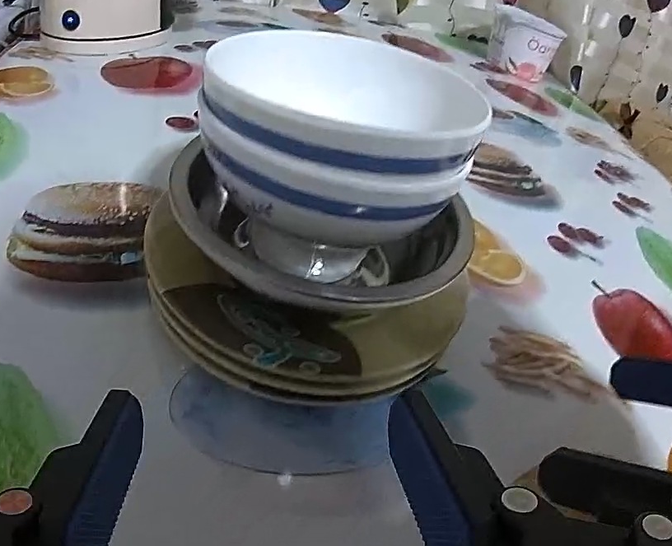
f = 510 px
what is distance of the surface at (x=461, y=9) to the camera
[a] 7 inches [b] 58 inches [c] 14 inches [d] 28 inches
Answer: [d]
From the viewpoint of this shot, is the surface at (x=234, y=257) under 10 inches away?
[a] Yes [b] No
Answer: [a]
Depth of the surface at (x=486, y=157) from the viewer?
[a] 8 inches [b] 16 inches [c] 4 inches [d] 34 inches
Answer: [b]
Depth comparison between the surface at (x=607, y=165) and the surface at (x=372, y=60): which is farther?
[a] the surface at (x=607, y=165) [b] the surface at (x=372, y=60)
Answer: [a]
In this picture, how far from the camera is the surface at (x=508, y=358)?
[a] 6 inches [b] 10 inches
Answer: [b]
